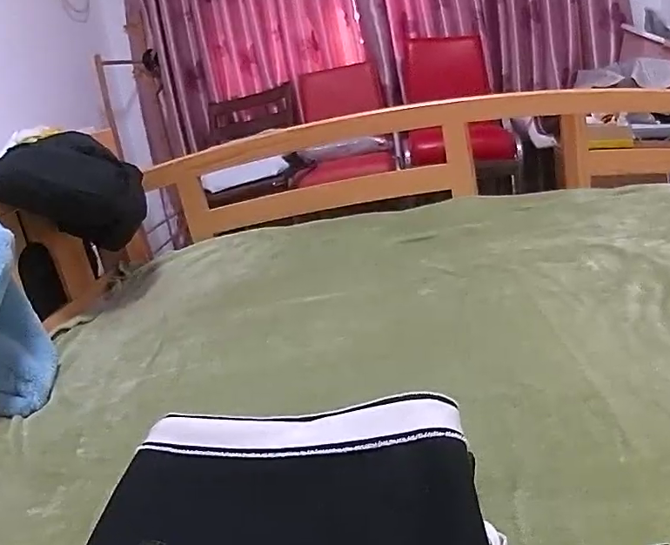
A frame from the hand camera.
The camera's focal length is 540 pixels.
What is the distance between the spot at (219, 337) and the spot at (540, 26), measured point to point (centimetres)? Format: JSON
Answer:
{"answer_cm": 223.7}
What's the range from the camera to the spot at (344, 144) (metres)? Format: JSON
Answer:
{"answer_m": 2.112}
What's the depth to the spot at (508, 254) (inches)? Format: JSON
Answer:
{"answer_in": 36.2}
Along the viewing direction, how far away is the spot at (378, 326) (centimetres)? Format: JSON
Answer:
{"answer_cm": 76.5}
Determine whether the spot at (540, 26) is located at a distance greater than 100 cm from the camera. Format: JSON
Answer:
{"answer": true}
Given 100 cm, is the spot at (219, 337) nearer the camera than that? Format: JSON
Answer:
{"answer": true}
